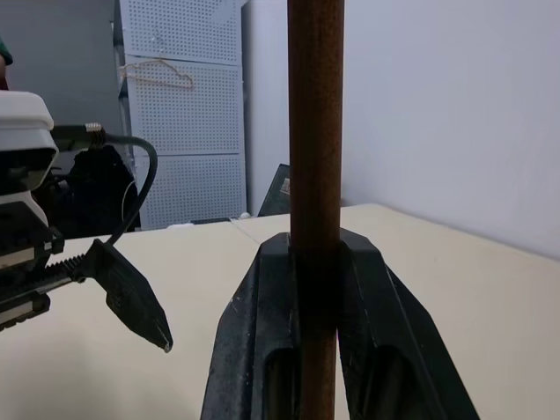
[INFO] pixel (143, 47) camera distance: 1.174 meters
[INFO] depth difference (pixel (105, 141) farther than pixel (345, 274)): 0.117 meters
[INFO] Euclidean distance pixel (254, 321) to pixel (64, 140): 0.167 meters
